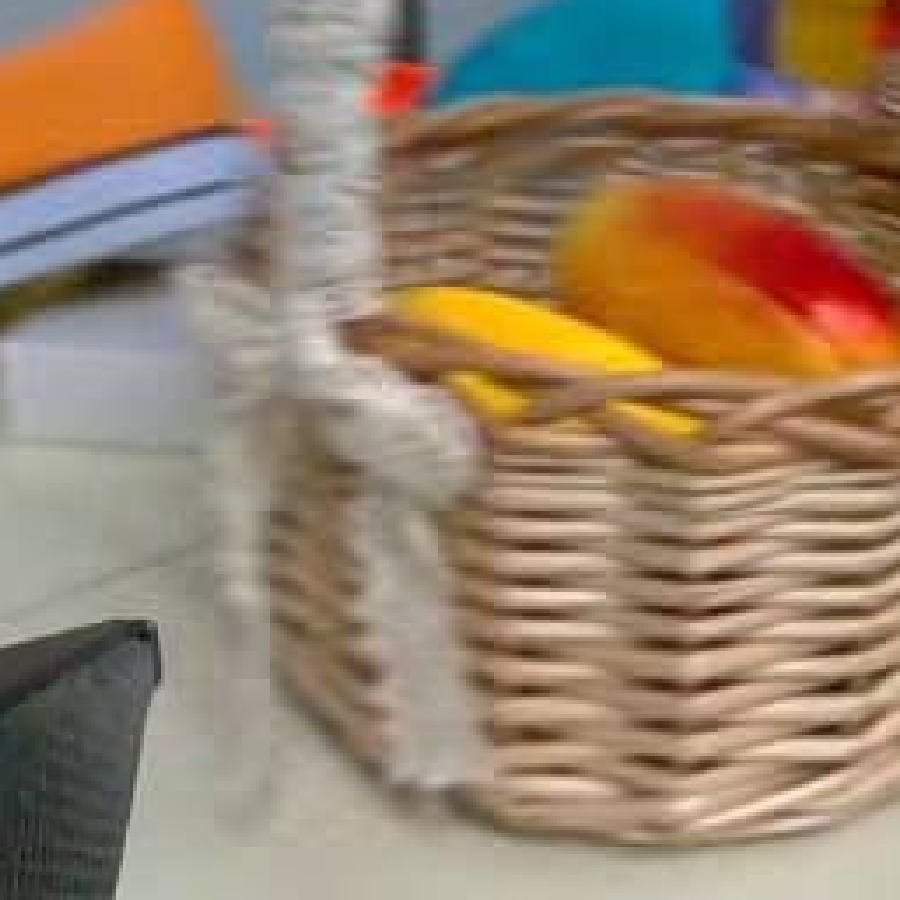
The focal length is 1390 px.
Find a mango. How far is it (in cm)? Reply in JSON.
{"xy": [698, 271], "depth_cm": 30.3}
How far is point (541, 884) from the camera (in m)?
0.269
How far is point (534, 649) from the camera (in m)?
0.253
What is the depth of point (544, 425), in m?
0.231
